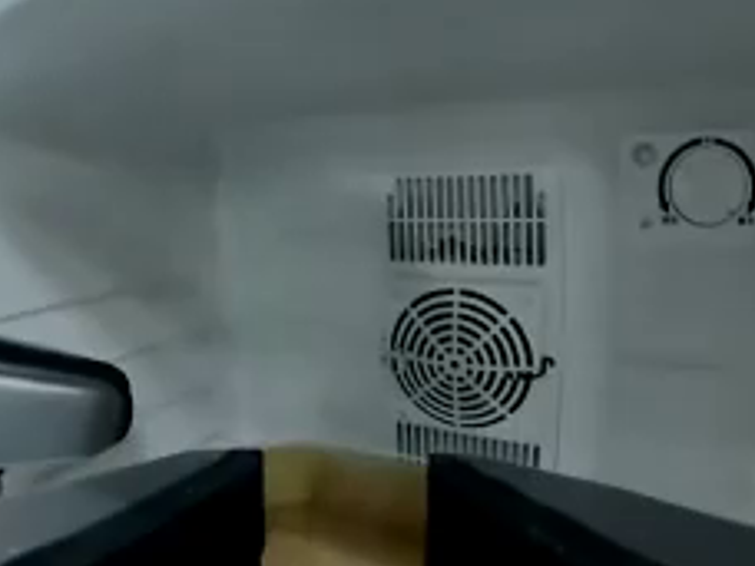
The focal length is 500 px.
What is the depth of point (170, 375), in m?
0.308
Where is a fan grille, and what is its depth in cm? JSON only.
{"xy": [475, 352], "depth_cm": 25.3}
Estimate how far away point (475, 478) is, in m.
0.083
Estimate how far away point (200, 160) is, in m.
0.331
